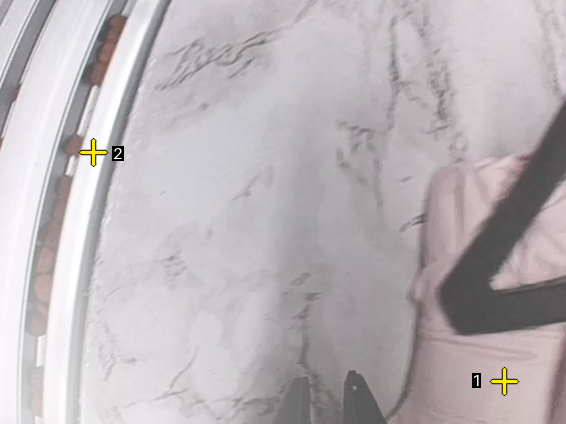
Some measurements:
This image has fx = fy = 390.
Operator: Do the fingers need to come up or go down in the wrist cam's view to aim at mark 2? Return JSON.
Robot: {"estimate": "up"}
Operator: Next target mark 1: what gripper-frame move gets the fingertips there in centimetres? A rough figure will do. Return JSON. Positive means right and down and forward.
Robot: {"right_cm": 5, "down_cm": -1, "forward_cm": -1}
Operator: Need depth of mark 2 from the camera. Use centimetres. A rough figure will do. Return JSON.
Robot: {"estimate_cm": 11}
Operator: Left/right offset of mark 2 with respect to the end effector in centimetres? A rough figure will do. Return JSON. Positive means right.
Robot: {"right_cm": -7}
